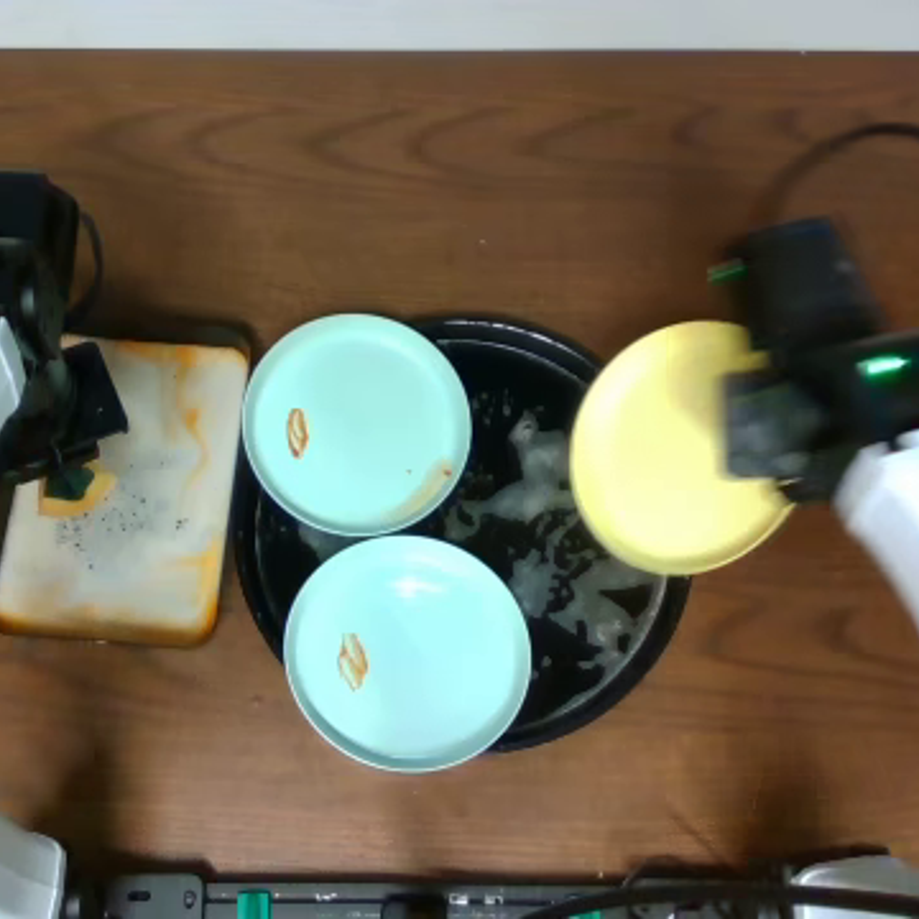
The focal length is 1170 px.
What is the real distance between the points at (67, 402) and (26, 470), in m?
0.064
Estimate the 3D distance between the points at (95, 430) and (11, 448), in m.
0.053
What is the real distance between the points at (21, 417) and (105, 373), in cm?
8.8
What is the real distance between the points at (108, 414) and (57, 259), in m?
0.114
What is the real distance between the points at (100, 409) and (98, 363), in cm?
3.2
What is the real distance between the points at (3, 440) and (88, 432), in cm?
5.1
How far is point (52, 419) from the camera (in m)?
0.691
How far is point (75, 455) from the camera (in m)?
0.747
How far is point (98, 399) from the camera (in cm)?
73.8
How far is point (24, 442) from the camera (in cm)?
70.8
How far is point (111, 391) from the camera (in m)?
0.740
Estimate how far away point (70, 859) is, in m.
0.702
